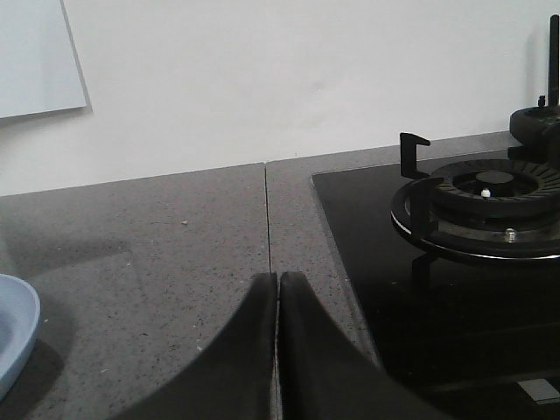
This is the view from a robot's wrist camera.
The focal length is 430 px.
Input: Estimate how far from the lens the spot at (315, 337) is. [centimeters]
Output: The depth is 8.4 centimeters.
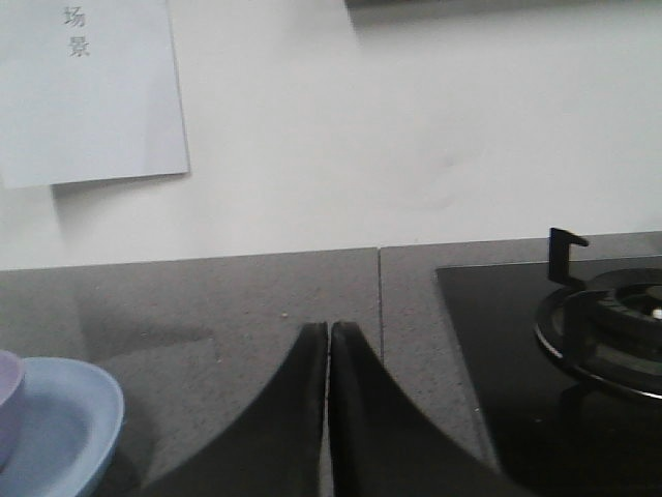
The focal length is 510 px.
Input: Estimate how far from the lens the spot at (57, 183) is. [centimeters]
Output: The depth is 65.2 centimeters.
